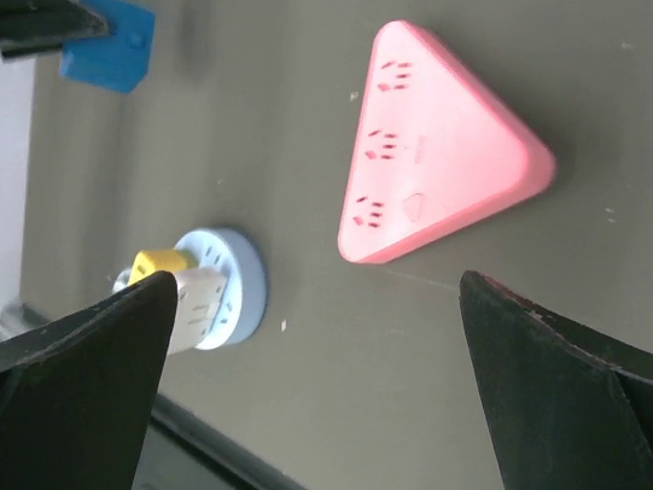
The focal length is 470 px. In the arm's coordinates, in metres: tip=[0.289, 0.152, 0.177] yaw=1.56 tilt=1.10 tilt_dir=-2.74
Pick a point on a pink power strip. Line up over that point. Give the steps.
Pink power strip: at (443, 158)
Going straight down, the gripper lands at: (492, 269)
Error right in the image ≈ -0.010 m
Error up in the image ≈ 0.060 m
Image right, in the arm's axes = (cos(yaw), sin(yaw)) = (cos(1.56), sin(1.56)) = (0.011, 1.000)
Image up, in the arm's axes = (-sin(yaw), cos(yaw)) = (-1.000, 0.011)
Move = error right * image right + error up * image up = -0.010 * (0.011, 1.000) + 0.060 * (-1.000, 0.011) = (-0.060, -0.009) m
New position = tip + move = (0.289, 0.152) + (-0.060, -0.009) = (0.229, 0.143) m
Length of the move = sqrt((-0.060)^2 + (-0.009)^2) = 0.061 m
Lined up before the move (within 0.02 m)? 0.061 >= 0.02, so no
